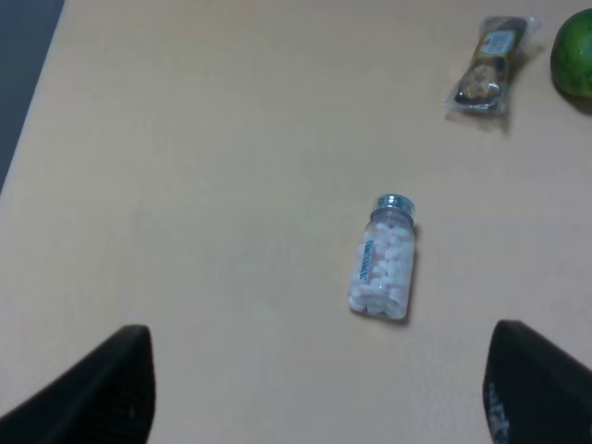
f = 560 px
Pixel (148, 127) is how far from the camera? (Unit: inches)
19.8 inches.
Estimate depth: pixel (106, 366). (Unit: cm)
10.1 centimeters.
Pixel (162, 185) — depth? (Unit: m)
0.466 meters.
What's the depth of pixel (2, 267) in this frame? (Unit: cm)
41.7 centimeters.
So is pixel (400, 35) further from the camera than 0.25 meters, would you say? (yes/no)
Yes.
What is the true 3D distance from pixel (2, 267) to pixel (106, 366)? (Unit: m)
0.367 meters.
